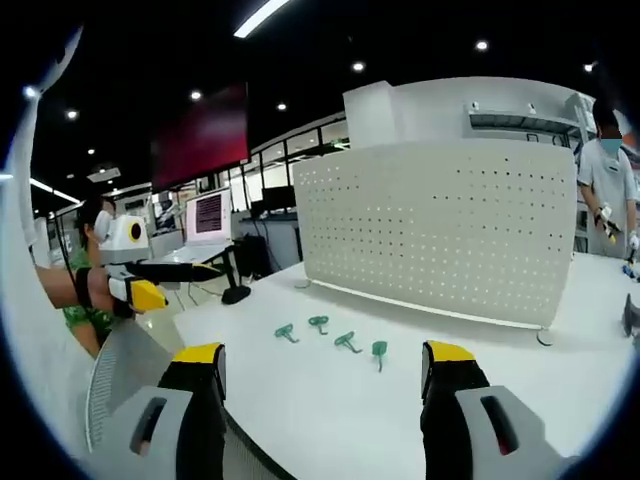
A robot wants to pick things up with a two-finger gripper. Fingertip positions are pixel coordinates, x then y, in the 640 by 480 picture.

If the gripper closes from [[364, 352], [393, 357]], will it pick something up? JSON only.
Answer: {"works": true}

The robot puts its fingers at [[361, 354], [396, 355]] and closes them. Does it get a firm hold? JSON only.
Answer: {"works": true}

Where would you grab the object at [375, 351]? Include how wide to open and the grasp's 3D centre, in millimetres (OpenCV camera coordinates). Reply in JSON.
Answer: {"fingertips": [[365, 356], [392, 356]], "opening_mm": 46, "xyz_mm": [95, 185, 316]}

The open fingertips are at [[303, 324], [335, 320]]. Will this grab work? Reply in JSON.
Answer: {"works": true}

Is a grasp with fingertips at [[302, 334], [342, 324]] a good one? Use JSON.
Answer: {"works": false, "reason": "misses"}

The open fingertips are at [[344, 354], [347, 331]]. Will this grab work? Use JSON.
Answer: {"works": true}

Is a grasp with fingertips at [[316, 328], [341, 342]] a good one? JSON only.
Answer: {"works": false, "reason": "finger_hits_object"}

